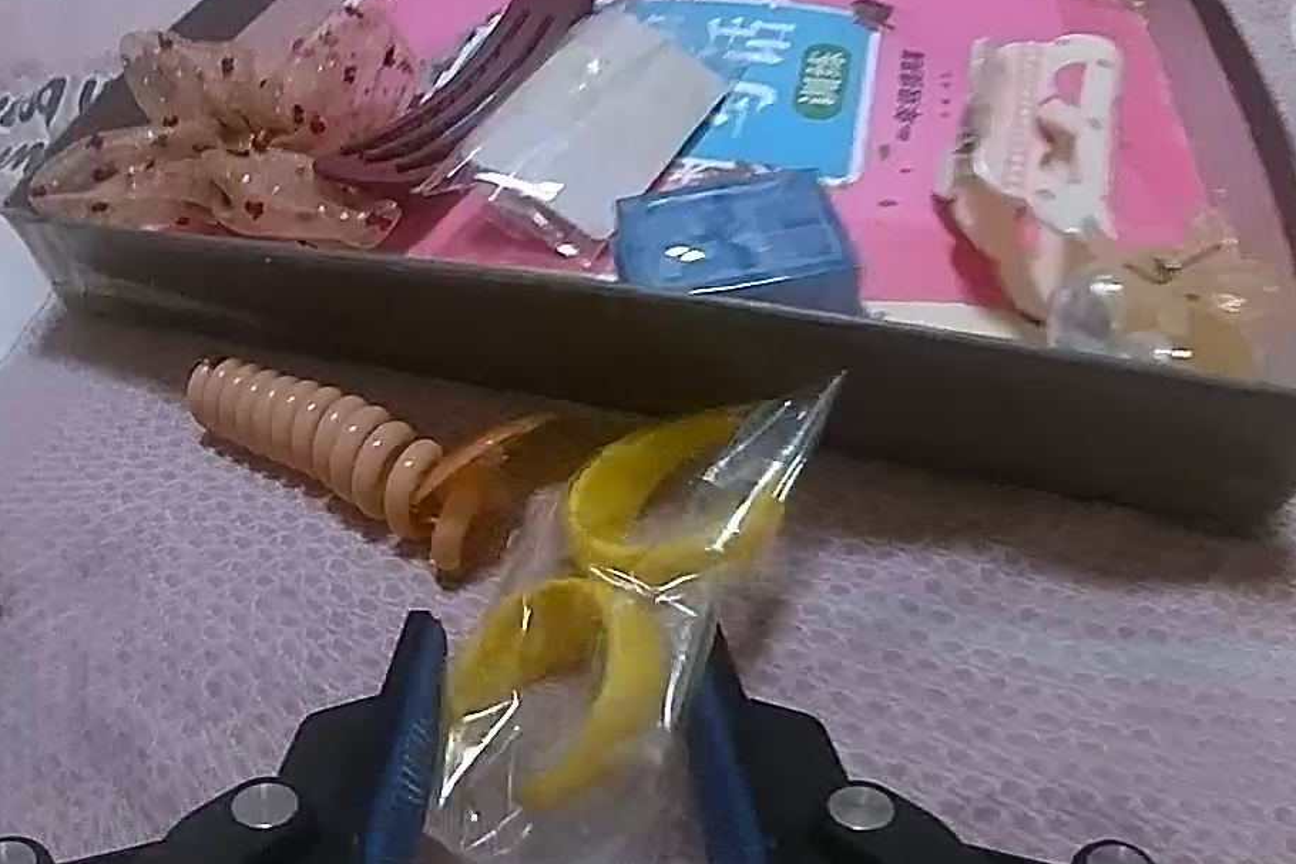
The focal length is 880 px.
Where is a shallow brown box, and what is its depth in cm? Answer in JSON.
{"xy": [1174, 443], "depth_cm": 11.6}
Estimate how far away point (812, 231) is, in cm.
15.1
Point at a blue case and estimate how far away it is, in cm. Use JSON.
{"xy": [754, 236], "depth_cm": 15.2}
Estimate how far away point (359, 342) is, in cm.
17.3
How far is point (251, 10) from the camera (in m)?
0.27
